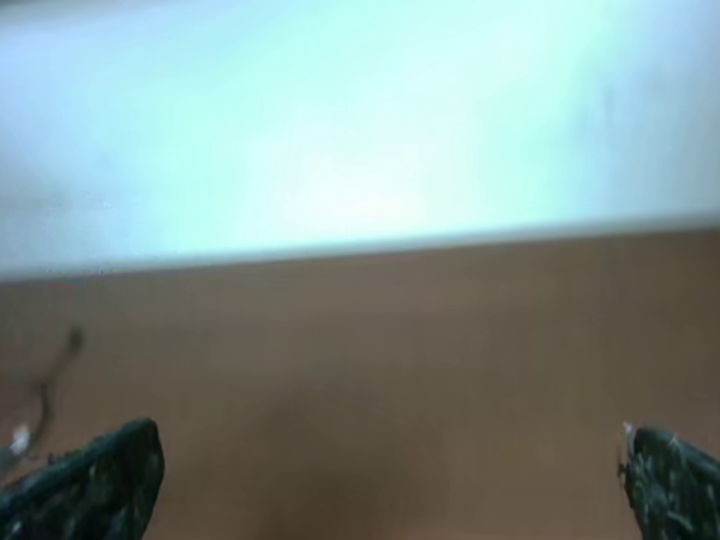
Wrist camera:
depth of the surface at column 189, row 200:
745 mm
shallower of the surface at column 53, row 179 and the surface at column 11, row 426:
The surface at column 11, row 426
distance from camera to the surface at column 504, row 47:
535 mm
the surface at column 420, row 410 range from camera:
453 mm
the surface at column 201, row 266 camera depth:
779 mm
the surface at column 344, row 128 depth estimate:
631 mm
